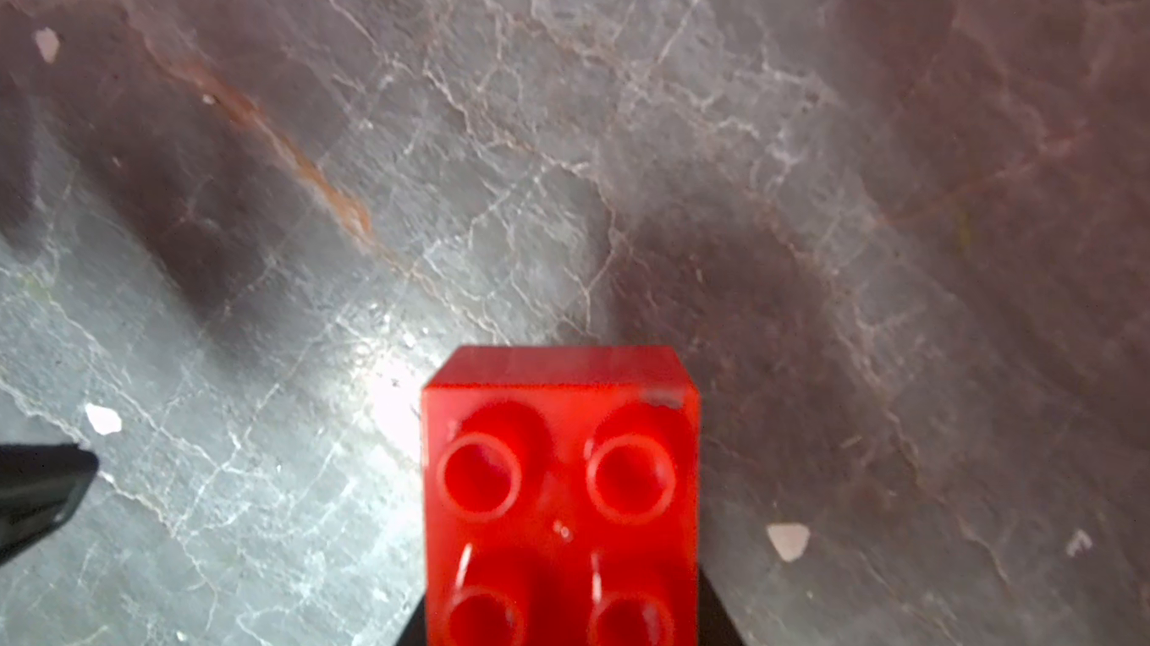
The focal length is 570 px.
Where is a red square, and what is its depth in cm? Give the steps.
Pixel: (561, 434)
Edges: (425, 511), (696, 511)
Apparent size = 696 - 425 = 271 px
Real size: about 3.1 cm
Distance from the camera = focal length * real size / apparent size = 570 * 3.1 / 271 = 6.5 cm
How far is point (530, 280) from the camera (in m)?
0.123
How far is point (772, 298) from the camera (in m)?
0.120
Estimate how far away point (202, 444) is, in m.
0.132
